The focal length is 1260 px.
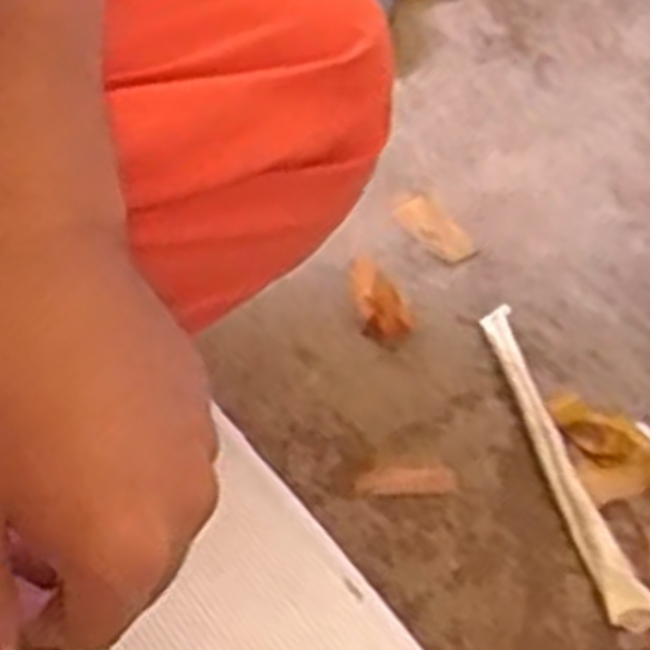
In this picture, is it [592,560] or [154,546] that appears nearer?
[154,546]

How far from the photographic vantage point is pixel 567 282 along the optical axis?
68.4cm

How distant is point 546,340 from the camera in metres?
0.66

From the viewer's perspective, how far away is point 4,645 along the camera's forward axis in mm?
368

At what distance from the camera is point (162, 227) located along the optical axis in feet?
1.42

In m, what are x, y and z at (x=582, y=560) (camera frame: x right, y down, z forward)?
(0.113, 0.104, 0.576)

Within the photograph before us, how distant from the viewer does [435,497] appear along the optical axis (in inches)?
23.00

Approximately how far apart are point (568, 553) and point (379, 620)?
133mm

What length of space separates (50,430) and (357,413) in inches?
11.53

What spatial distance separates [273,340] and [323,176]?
0.592ft

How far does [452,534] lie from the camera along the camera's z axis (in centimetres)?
57.3

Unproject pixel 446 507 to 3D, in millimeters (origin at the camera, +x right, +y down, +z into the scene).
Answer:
(54, 83, 581)

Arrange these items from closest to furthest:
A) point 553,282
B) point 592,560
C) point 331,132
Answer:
1. point 331,132
2. point 592,560
3. point 553,282

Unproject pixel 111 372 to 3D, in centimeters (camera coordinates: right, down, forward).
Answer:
(-5.7, 1.3, 33.3)

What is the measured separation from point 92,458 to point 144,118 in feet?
0.42

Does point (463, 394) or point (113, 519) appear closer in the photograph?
point (113, 519)

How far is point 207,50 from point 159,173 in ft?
0.14

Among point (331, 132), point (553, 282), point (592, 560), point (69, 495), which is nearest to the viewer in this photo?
point (69, 495)

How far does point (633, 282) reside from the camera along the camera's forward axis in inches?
27.24

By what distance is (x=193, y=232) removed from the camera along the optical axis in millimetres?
440

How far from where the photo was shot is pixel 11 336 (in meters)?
0.33

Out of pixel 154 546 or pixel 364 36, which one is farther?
pixel 364 36

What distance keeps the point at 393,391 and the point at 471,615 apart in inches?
4.62
